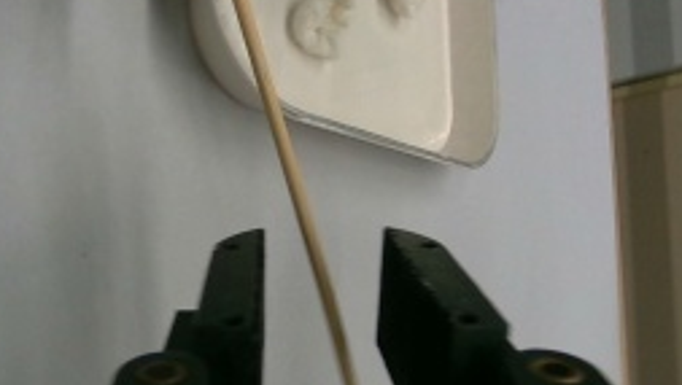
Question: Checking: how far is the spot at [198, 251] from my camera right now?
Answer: 144 millimeters

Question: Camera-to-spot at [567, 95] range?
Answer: 382 millimeters

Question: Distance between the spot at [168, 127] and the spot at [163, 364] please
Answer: 88 millimeters

